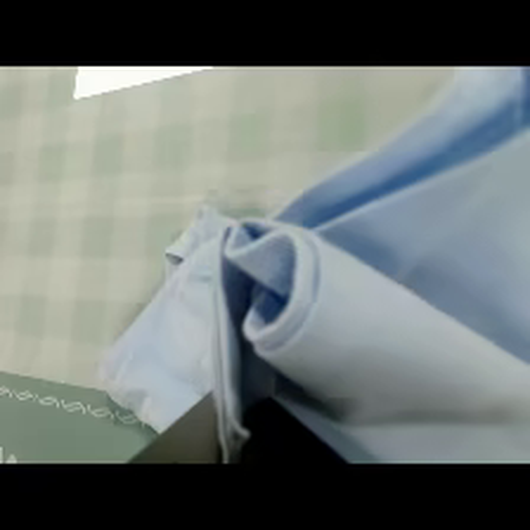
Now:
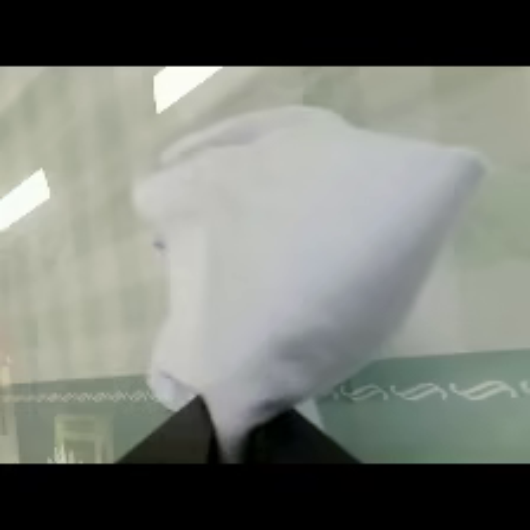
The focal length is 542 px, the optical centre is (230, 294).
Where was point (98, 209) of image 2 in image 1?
[131, 217]
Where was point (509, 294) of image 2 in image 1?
out of view
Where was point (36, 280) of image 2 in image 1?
[17, 263]
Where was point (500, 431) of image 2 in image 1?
out of view
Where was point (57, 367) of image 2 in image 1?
[22, 362]
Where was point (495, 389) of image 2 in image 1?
out of view
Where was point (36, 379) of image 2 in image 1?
out of view
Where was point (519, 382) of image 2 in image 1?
out of view
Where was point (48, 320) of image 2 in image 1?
[22, 309]
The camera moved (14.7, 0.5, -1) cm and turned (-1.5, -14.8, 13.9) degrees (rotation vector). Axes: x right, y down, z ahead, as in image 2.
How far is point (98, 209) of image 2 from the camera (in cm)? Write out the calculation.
In image 1: (131, 217)
Lens distortion: small
With the camera's turn undone = (131, 217) rotated by (1.5, 14.8, -13.9) degrees = (254, 213)
Parallax in x = 254 - 98 = 156 px
Pixels from centre = 254 - 230 = 24 px
Depth = (focal length * move right - pixels from centre * move ahead) / parallax = (542 * 14.7 - 24 * (-1)) / 156 = (7967.4 - (-24)) / 156 = 7991.4 / 156 = 51.2 cm
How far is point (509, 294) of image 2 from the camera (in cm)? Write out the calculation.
In image 1: out of view, so can't triangulate
Depth by eye: about 25.3 cm
